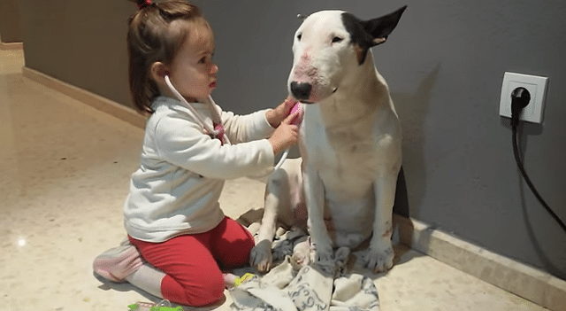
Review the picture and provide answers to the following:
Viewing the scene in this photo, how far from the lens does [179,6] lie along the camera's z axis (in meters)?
1.13

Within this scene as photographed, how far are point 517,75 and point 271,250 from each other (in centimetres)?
65

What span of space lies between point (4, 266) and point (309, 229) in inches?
27.6

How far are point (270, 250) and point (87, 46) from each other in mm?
1746

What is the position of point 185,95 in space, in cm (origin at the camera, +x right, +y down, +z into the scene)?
(-21, -13, 117)

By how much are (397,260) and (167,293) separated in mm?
534

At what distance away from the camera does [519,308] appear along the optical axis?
110 centimetres

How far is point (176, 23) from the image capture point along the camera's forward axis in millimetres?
1101

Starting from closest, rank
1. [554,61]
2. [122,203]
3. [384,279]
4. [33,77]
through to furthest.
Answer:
[554,61] → [384,279] → [122,203] → [33,77]

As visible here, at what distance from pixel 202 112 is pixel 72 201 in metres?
0.64

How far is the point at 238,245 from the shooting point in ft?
4.05

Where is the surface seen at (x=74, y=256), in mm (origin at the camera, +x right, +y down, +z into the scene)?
(-493, 239, 1285)

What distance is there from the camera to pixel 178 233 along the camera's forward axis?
3.75ft

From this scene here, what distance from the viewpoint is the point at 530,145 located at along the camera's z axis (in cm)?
107

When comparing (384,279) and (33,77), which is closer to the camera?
(384,279)

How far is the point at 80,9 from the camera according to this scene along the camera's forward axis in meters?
2.56

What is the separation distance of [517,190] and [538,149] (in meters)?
0.10

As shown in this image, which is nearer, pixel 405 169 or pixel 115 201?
pixel 405 169

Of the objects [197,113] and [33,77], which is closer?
[197,113]

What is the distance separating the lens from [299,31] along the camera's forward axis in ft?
3.45

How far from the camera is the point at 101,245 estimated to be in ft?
4.38

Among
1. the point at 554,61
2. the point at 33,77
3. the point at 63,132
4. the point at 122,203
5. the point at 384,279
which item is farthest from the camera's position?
the point at 33,77

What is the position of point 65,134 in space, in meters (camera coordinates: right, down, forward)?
(-0.88, -0.09, 2.20)
